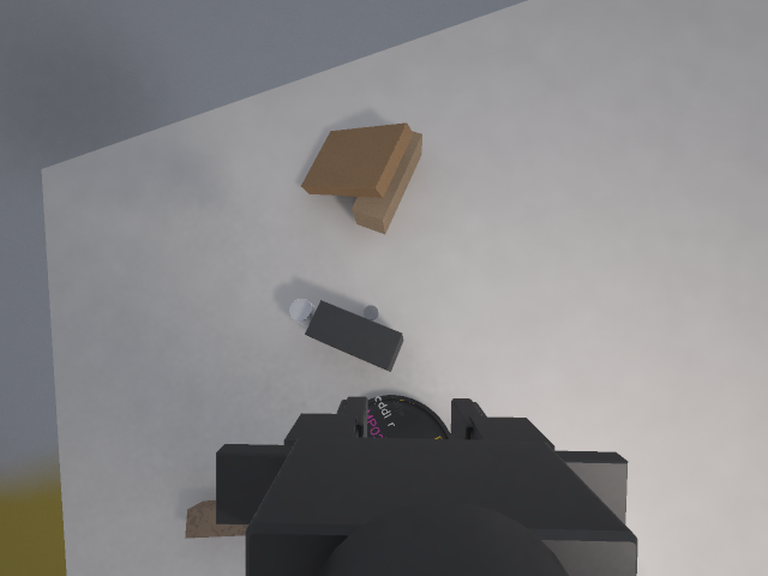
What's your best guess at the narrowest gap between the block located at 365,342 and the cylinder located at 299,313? 1.1cm
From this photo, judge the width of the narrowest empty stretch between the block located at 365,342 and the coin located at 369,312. 0.7cm
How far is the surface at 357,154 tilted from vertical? 63 deg
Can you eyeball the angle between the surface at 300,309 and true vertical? 90 deg
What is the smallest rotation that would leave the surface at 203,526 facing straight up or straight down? 0 deg
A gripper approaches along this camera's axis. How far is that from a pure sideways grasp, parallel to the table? 73 deg
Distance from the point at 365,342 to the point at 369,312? 7.5cm
